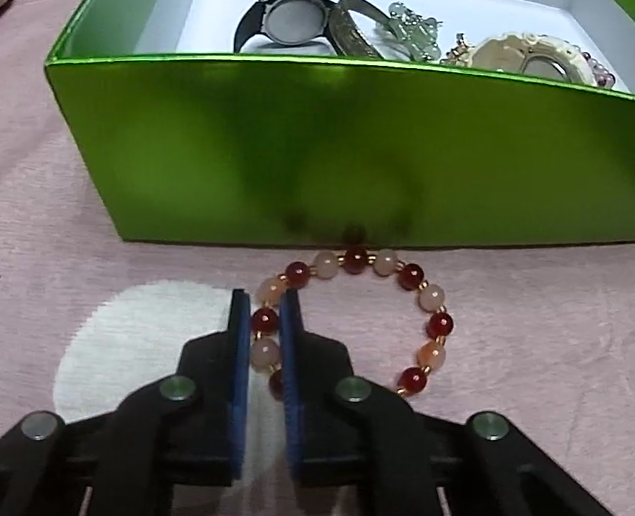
Query: Depth of the green box near (407, 165) from the viewer? Reply in plain English.
Result: It's roughly 111mm from the lens.
Query: Estimate the camera's range to point (339, 273). Reply in plain English.
Result: Point (339, 273) sits about 143mm away.
Query: Estimate how far from the lens the black watch near (291, 18) is. Reply in plain English.
Result: 183mm from the camera.
Query: Which is the far one, point (448, 255) or point (352, 70)? Reply in plain English.
Result: Point (448, 255), by depth.
Query: What distance separates point (68, 209) from the camera? Reply in plain English.
Result: Around 143mm.
Query: I'd like to know which is nearer the camera: point (612, 29) or point (1, 155). Reply in plain English.
Result: Point (1, 155) is closer to the camera.
